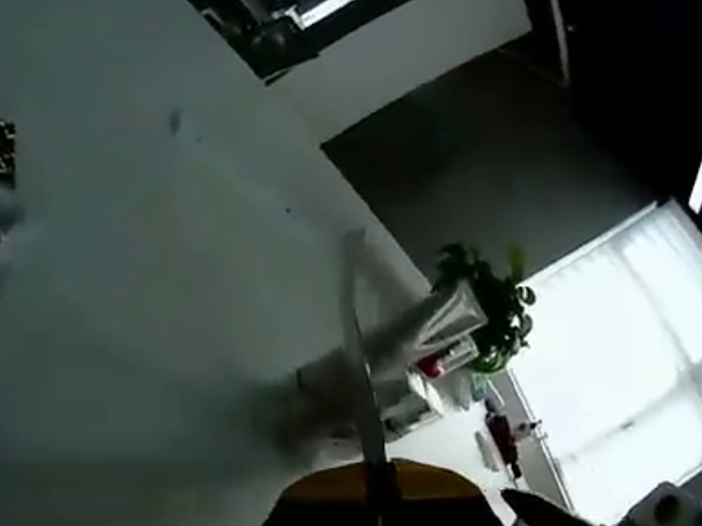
What distance separates the potted plant at (488,296) from the camera? A rough figure will do.
997mm.
How much farther off is point (481,80) than the table at (98,360)? A rough figure will do.
3304mm.
Which is farther from the spot the photo was taken from, point (147,448) or point (608,454)?
Point (608,454).
